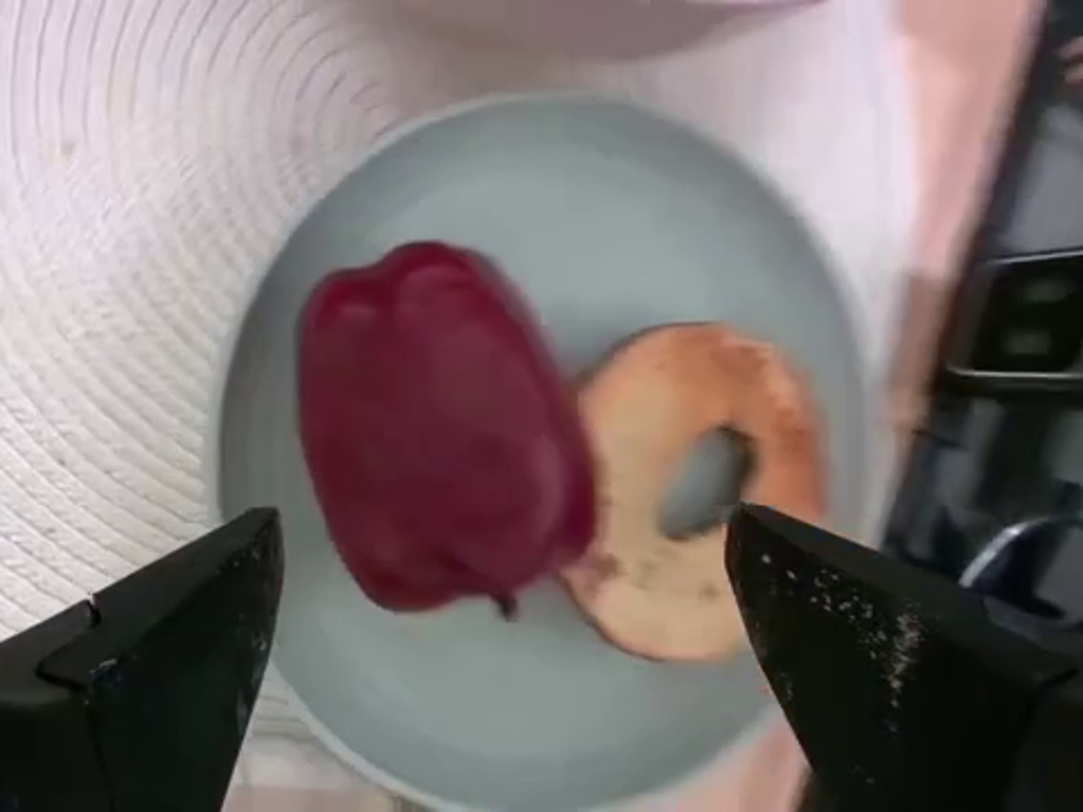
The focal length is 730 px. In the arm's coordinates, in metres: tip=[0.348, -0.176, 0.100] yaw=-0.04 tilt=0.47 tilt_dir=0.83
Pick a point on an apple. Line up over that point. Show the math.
Apple: at (445, 429)
Where the gripper would land: (416, 502)
Error right in the picture: about 0.006 m
Error up in the picture: about 0.015 m
Picture right, in the arm's axes = (cos(yaw), sin(yaw)) = (cos(-0.04), sin(-0.04)) = (0.999, -0.040)
Picture up, in the arm's axes = (-sin(yaw), cos(yaw)) = (0.040, 0.999)
Move = error right * picture right + error up * picture up = 0.006 * (0.999, -0.040) + 0.015 * (0.040, 0.999) = (0.007, 0.015) m
Goal = tip + move = (0.348, -0.176) + (0.007, 0.015) = (0.355, -0.161) m
Length of the move = sqrt(0.007^2 + 0.015^2) = 0.017 m
Lined up before the move (within 0.02 m)? 0.017 < 0.02, so yes
